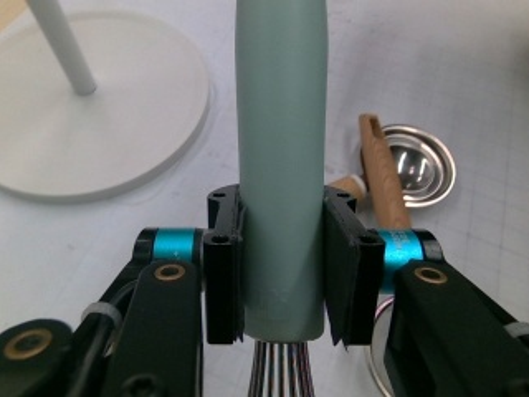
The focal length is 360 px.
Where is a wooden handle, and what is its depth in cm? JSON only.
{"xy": [377, 159], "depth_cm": 25.6}
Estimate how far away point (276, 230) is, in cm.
7.8
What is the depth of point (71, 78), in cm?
28.2
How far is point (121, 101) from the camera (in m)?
0.296
